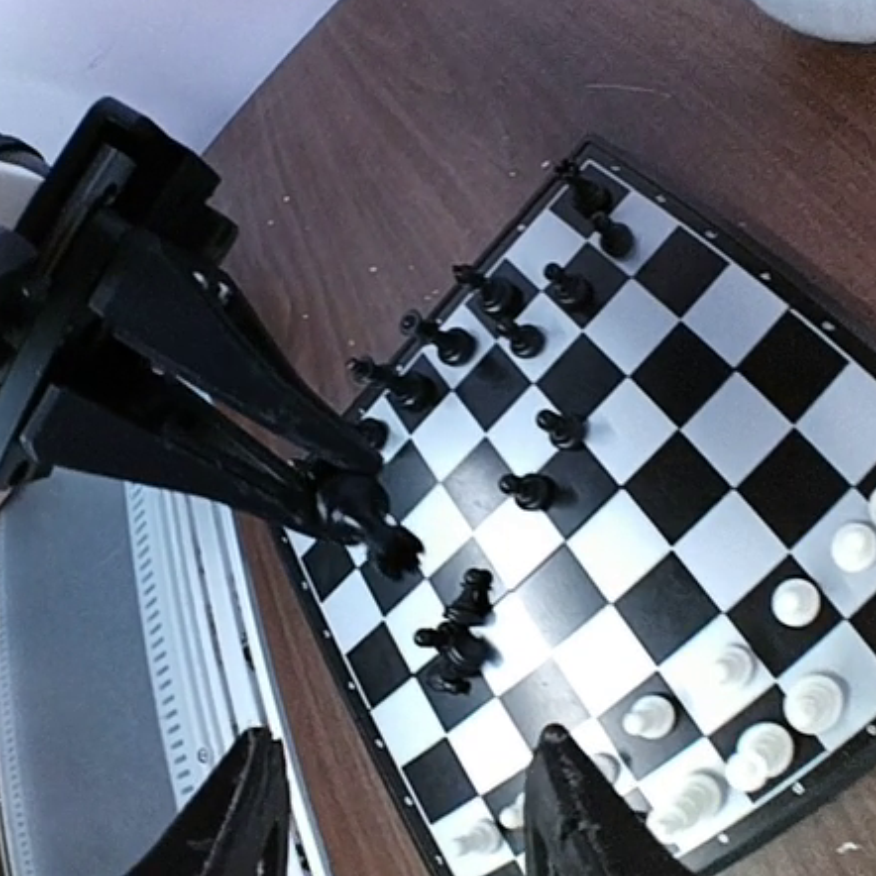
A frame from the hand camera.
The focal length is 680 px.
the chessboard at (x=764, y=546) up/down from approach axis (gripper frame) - Down 1.7 inches
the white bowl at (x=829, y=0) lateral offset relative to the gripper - Right 6.6 inches
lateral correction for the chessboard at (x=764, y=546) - Right
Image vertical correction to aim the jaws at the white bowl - Up
